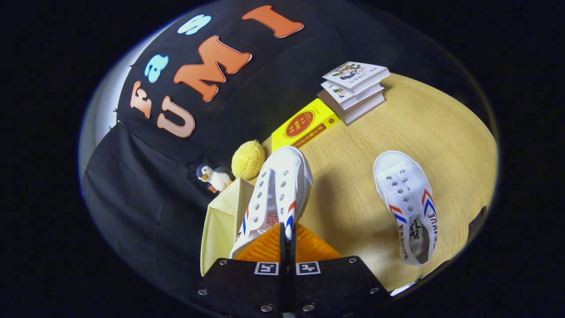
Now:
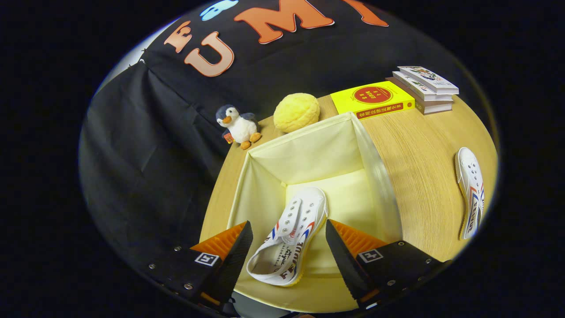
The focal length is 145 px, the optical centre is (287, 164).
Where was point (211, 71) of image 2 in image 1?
[182, 133]
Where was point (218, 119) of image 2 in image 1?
[198, 177]
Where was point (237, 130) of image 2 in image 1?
[215, 183]
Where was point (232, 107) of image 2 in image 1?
[205, 166]
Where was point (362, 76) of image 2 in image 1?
[299, 102]
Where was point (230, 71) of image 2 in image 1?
[196, 130]
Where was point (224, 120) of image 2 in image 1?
[203, 177]
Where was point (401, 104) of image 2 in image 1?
[321, 125]
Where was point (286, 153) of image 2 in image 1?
[227, 203]
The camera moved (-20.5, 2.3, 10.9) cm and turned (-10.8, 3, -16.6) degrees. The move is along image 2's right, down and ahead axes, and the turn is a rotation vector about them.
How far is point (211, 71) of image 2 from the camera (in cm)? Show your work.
Match in image 1: (182, 133)
Lens distortion: too large to triangulate
Depth ≈ 55.4 cm
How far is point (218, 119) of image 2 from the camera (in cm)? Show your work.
Match in image 1: (198, 177)
Lens distortion: too large to triangulate
Depth ≈ 52.4 cm
